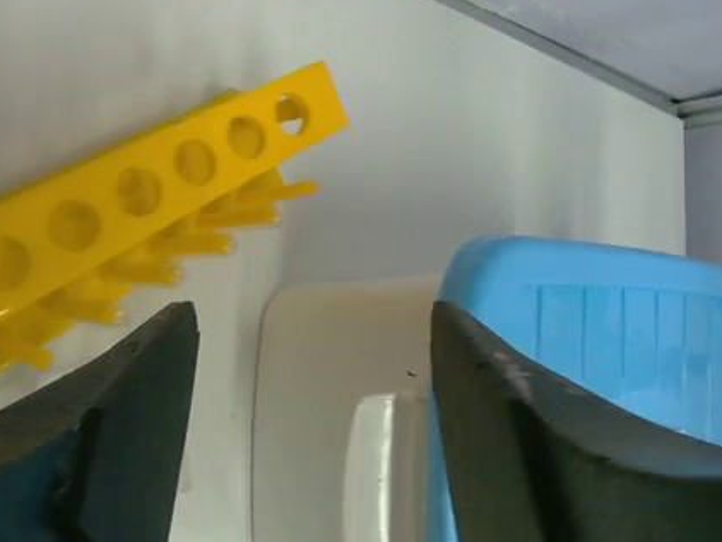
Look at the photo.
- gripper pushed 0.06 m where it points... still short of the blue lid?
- Yes
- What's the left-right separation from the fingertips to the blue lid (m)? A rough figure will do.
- Probably 0.19 m right.
